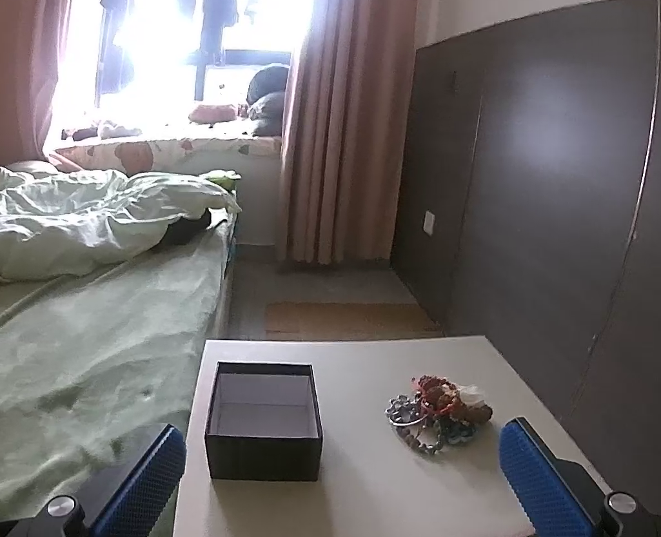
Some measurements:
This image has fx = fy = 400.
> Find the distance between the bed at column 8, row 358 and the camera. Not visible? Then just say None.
434mm or so.
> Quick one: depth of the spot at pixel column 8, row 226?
About 695mm.
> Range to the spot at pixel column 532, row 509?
I'd say 79mm.
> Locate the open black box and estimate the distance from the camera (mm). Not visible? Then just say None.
column 263, row 421, 355mm
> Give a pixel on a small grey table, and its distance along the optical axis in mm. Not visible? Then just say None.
column 356, row 517, 298mm
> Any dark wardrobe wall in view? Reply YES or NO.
YES
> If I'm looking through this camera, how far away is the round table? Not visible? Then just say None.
None
